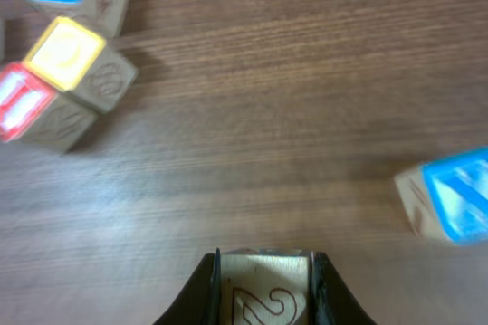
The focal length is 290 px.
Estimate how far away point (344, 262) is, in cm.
13.8
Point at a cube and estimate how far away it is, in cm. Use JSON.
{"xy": [464, 206], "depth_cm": 10.9}
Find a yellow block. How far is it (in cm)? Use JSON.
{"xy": [67, 49], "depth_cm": 13.8}
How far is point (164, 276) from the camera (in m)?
0.14
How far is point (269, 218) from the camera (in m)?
0.14
